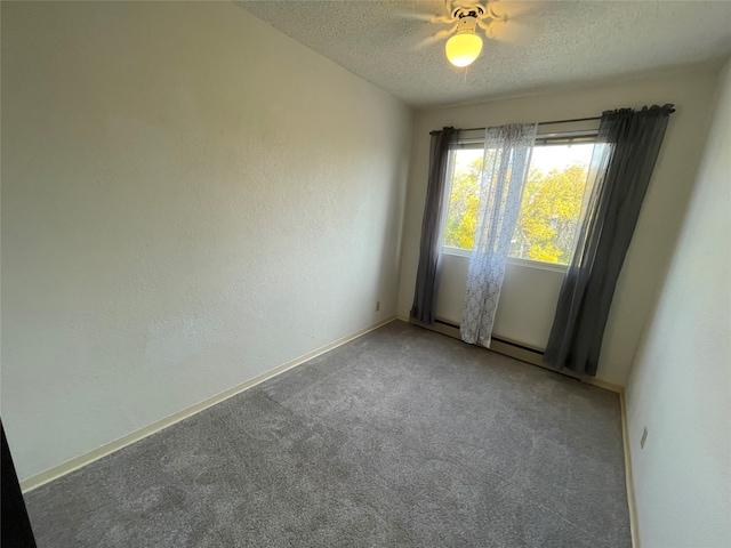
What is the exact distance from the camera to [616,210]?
90.6 inches

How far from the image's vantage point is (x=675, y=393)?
4.37ft

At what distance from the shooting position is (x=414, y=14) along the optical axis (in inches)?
64.1

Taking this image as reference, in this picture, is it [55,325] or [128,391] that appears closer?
[55,325]

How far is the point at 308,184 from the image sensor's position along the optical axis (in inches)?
90.1

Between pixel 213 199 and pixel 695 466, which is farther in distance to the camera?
pixel 213 199

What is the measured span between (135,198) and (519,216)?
9.47 feet

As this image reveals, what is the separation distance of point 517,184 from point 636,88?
0.97m

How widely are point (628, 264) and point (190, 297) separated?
10.4 ft

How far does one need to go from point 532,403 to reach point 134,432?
2.64m

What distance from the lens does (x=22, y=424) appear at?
132 centimetres

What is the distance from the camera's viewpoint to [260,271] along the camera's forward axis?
213 cm

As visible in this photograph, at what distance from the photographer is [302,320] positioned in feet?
8.32

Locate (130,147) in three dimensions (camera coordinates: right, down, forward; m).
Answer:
(-1.12, -0.60, 1.43)

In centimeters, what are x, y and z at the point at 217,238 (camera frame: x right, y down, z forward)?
(-91, -22, 184)

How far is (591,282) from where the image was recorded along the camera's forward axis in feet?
8.02

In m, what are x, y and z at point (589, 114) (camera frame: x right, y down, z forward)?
(1.80, -1.28, 2.40)

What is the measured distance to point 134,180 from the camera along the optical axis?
4.80 feet

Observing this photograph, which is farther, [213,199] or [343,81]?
[343,81]

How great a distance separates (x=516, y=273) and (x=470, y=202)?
2.80ft

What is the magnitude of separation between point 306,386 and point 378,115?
245cm

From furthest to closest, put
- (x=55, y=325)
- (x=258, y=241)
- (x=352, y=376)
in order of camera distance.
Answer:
(x=352, y=376), (x=258, y=241), (x=55, y=325)

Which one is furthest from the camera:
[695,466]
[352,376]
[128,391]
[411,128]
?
[411,128]
